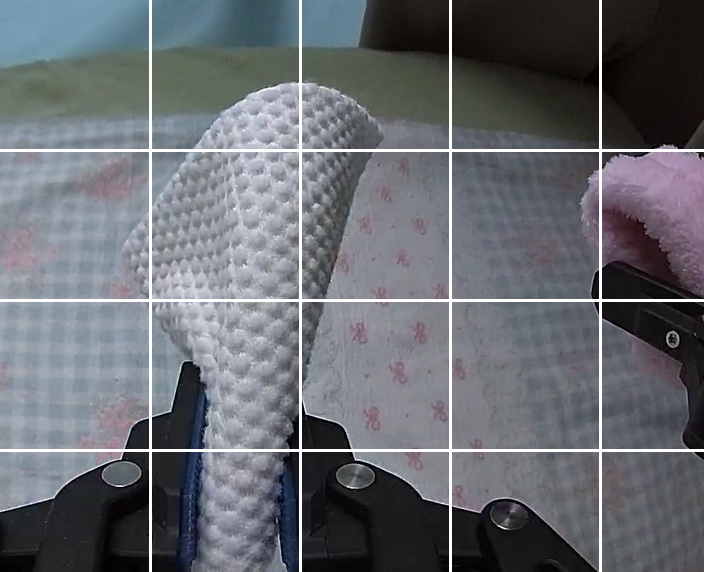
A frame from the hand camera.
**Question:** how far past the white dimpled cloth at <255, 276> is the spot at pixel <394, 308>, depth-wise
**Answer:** 270 millimeters.

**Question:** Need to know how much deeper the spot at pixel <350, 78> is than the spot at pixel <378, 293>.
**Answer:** 115 millimeters.

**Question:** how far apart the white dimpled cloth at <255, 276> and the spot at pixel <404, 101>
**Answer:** 432 millimeters.

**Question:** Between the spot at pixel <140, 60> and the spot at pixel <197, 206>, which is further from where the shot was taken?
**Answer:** The spot at pixel <140, 60>.

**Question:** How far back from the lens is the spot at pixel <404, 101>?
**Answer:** 486 millimeters.

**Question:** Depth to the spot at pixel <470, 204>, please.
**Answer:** 438 millimeters.

